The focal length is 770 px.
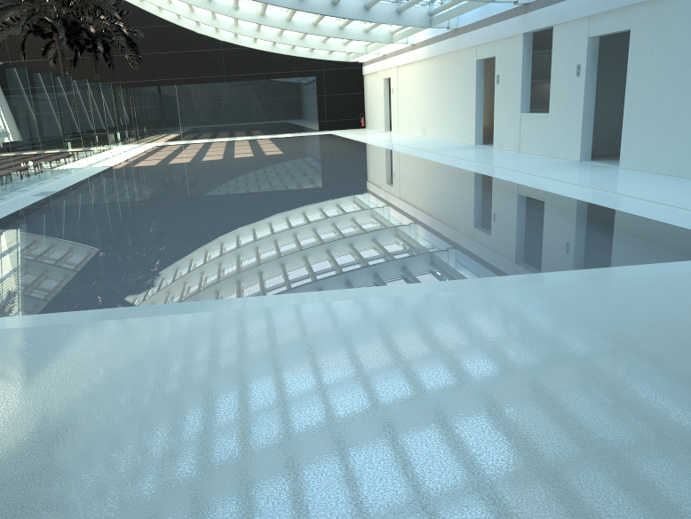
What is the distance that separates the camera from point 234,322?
5551mm

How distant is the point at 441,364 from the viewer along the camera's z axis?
4.38 m

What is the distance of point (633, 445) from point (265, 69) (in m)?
41.3

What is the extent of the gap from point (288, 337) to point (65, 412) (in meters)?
1.62

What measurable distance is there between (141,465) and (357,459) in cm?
94

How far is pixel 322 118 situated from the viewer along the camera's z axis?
43693 millimetres

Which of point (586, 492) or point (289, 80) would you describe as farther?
point (289, 80)

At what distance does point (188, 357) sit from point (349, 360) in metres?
1.02

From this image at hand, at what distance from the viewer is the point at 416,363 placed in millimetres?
4434

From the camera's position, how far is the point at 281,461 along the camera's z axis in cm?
321

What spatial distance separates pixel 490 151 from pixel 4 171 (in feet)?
38.4

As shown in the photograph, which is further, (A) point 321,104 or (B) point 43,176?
(A) point 321,104

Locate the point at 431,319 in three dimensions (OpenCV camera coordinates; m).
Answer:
(0.59, 0.41, 5.34)

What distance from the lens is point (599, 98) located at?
17.5 metres

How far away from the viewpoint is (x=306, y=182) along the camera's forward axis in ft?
52.9

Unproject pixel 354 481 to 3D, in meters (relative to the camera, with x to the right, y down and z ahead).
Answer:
(0.04, 0.87, 3.00)

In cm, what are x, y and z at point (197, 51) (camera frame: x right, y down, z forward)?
(-756, -1033, 4229)

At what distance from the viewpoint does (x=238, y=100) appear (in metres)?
41.7

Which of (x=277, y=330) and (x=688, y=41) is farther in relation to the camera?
(x=688, y=41)

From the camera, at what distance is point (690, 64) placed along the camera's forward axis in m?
12.6

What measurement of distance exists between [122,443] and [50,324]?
2.66 m

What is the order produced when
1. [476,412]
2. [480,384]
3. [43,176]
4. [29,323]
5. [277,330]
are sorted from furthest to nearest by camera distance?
[43,176], [29,323], [277,330], [480,384], [476,412]

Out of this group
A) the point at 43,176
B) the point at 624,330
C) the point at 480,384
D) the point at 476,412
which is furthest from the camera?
the point at 43,176
